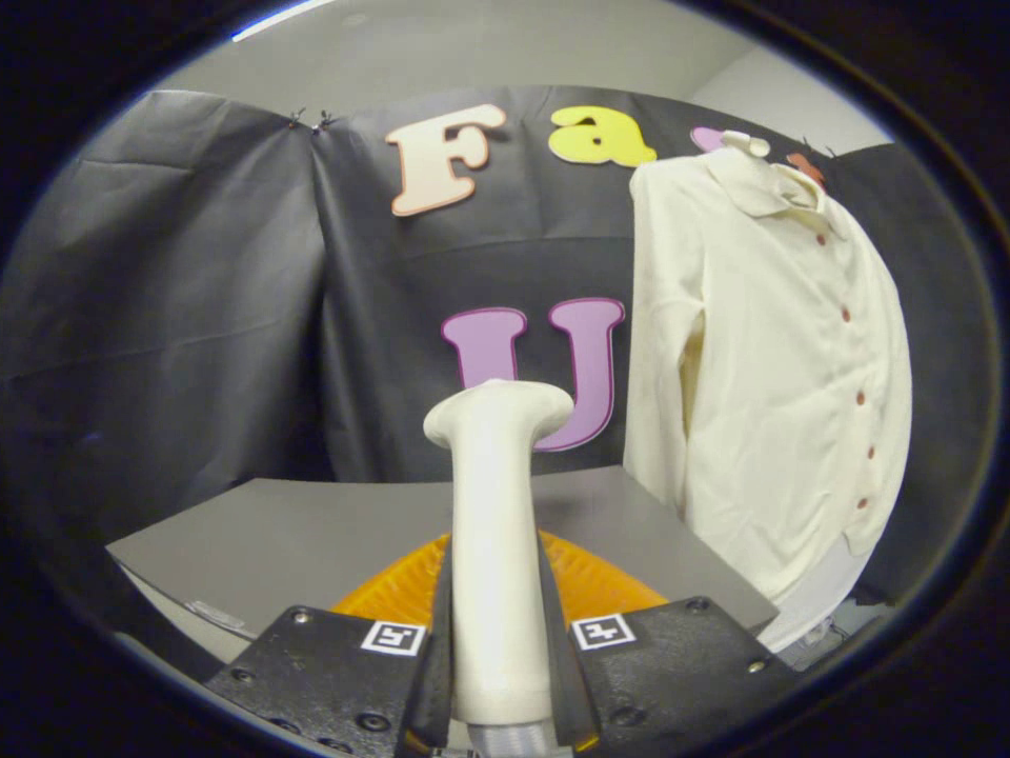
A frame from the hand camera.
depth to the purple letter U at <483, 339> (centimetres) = 60
